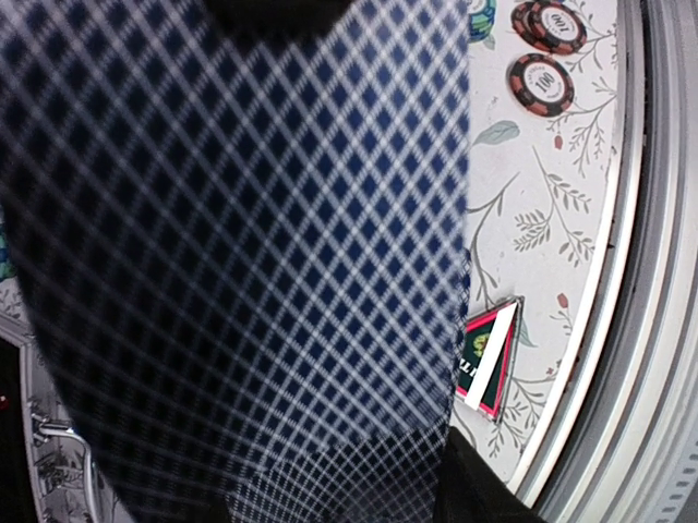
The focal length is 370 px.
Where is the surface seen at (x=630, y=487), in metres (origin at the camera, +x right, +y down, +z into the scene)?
(0.188, 0.153, 0.162)

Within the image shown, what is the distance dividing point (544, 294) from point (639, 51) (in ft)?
0.688

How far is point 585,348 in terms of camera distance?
0.596 ft

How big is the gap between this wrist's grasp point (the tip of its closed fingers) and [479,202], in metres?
0.135

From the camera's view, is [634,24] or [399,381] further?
[634,24]

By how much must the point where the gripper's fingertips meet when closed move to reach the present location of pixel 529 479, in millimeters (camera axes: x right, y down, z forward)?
(112, 85, 87)

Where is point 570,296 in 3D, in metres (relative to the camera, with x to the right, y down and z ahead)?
(0.120, 0.022, 0.174)

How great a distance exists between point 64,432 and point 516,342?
10.66 inches

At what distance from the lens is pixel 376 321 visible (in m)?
0.061

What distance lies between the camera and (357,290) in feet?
0.195

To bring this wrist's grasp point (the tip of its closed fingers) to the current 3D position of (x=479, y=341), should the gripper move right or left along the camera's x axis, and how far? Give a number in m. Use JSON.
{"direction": "right", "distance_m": 0.065}

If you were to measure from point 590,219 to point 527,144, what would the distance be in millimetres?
55

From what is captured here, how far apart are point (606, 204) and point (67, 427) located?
0.353 m

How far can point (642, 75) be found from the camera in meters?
0.190

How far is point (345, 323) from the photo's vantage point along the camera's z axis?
0.061 m

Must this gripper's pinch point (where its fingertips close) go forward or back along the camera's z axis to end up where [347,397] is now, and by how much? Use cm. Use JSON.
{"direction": "back", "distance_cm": 2.9}

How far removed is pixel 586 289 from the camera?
0.571 ft

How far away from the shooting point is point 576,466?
171mm

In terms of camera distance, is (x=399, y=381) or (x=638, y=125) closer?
(x=399, y=381)

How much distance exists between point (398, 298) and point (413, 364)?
1.3cm

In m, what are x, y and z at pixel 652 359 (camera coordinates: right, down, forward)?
(0.187, 0.063, 0.167)

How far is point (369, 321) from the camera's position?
61 millimetres

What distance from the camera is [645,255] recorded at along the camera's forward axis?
0.178 metres

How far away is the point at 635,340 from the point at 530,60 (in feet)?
0.573

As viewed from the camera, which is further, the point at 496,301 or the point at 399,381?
the point at 496,301
